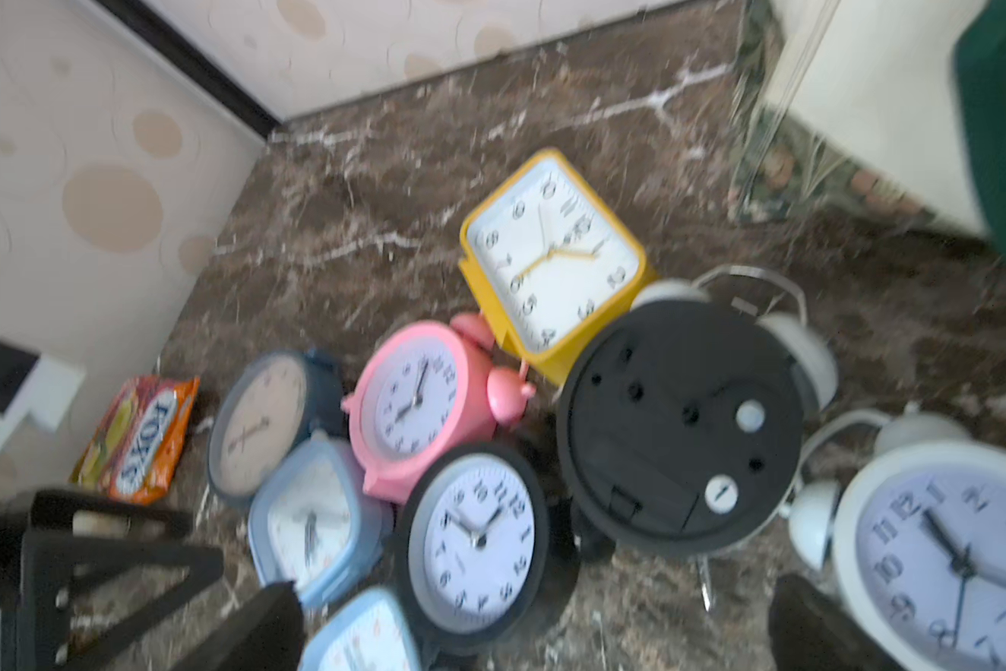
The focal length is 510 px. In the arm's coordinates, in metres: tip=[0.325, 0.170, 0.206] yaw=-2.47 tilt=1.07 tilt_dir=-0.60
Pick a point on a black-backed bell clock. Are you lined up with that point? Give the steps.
Black-backed bell clock: at (675, 424)
Where the gripper would land, going straight down: (731, 628)
Error right in the image: about -0.002 m
Error up in the image: about 0.078 m
Image right, in the arm's axes = (cos(yaw), sin(yaw)) = (cos(-2.47), sin(-2.47)) = (-0.783, -0.622)
Image up, in the arm's axes = (-sin(yaw), cos(yaw)) = (0.622, -0.783)
Move = error right * image right + error up * image up = -0.002 * (-0.783, -0.622) + 0.078 * (0.622, -0.783) = (0.050, -0.060) m
Goal = tip + move = (0.325, 0.170) + (0.050, -0.060) = (0.375, 0.110) m
Distance to move = sqrt(0.050^2 + (-0.060)^2) = 0.078 m
Lined up (within 0.02 m)? 0.078 >= 0.02, so no
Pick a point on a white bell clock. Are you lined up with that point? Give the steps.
White bell clock: at (975, 574)
Where the gripper would land, going straight down: (731, 628)
Error right in the image: about 0.095 m
Error up in the image: about 0.015 m
Image right, in the arm's axes = (cos(yaw), sin(yaw)) = (cos(-2.47), sin(-2.47)) = (-0.783, -0.622)
Image up, in the arm's axes = (-sin(yaw), cos(yaw)) = (0.622, -0.783)
Move = error right * image right + error up * image up = 0.095 * (-0.783, -0.622) + 0.015 * (0.622, -0.783) = (-0.065, -0.071) m
Goal = tip + move = (0.325, 0.170) + (-0.065, -0.071) = (0.260, 0.099) m
Distance to move = sqrt((-0.065)^2 + (-0.071)^2) = 0.096 m
Lined up (within 0.02 m)? 0.096 >= 0.02, so no
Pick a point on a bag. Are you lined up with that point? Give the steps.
Bag: at (871, 61)
Where the gripper would land, going straight down: (731, 628)
Error right in the image: about 0.108 m
Error up in the image: about 0.180 m
Image right, in the arm's axes = (cos(yaw), sin(yaw)) = (cos(-2.47), sin(-2.47)) = (-0.783, -0.622)
Image up, in the arm's axes = (-sin(yaw), cos(yaw)) = (0.622, -0.783)
Move = error right * image right + error up * image up = 0.108 * (-0.783, -0.622) + 0.180 * (0.622, -0.783) = (0.027, -0.208) m
Goal = tip + move = (0.325, 0.170) + (0.027, -0.208) = (0.352, -0.038) m
Distance to move = sqrt(0.027^2 + (-0.208)^2) = 0.210 m
Lined up (within 0.02 m)? 0.210 >= 0.02, so no
